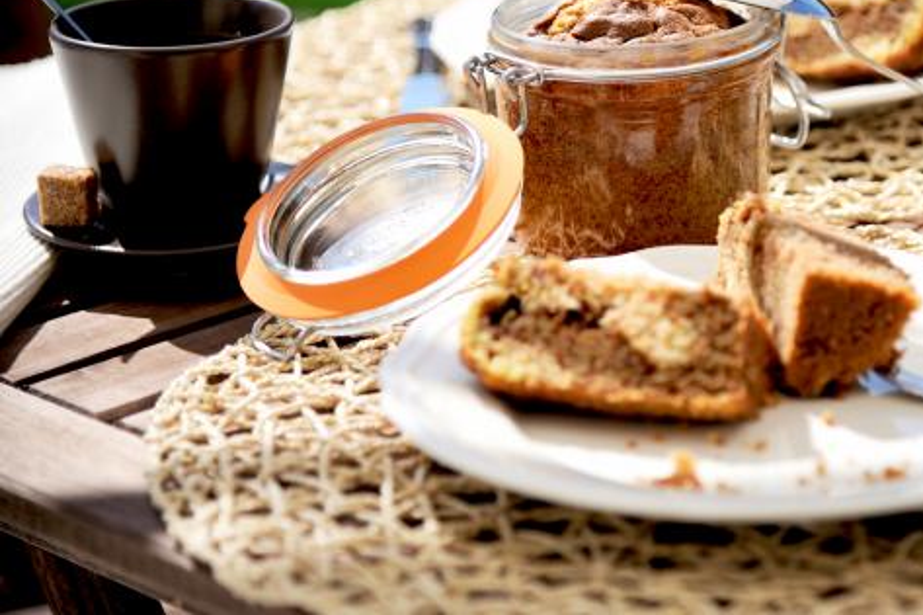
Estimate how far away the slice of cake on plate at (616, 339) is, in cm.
75.9
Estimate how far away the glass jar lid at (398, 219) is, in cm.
84.3
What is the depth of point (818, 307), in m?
0.764
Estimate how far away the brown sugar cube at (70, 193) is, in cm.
90.1
